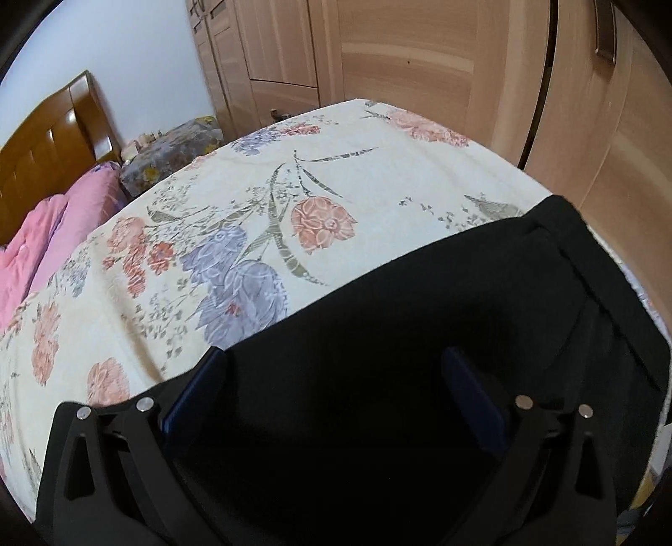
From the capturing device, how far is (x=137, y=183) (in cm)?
87.8

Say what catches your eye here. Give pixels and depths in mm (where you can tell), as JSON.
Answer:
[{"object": "wooden headboard", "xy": [46, 139]}, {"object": "floral bedspread", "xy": [261, 235], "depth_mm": 170}, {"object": "pink quilt", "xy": [38, 248]}]

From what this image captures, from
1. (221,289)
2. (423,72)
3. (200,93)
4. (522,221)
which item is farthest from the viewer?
(200,93)

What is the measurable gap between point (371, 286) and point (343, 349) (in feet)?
0.098

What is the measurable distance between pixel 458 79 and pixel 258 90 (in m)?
0.645

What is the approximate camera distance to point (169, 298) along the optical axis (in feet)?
0.484

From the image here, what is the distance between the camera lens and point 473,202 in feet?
0.571

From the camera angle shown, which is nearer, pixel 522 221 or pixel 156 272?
pixel 522 221

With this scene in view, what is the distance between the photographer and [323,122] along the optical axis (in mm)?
272

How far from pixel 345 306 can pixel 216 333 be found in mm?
77

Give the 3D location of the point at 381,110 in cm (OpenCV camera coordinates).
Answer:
(6.1, -22.3, 28.9)

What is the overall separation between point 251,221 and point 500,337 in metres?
0.171

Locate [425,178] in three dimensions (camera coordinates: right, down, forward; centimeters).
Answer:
(7.4, -8.3, 19.4)

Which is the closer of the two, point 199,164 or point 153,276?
point 153,276

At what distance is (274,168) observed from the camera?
21.9cm

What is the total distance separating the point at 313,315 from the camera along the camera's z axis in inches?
4.27

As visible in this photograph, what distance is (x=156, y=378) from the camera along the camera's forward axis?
11.5 centimetres

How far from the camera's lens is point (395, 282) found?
0.362 ft
